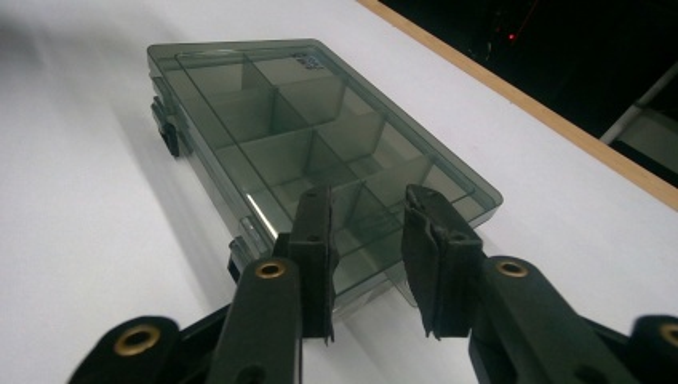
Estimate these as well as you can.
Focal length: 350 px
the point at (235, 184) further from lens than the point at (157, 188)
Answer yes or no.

No.

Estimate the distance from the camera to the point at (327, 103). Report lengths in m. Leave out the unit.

0.273

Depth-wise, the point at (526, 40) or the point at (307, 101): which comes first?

point at (307, 101)

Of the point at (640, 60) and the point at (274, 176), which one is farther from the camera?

point at (640, 60)

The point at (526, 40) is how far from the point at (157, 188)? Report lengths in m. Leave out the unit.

1.918

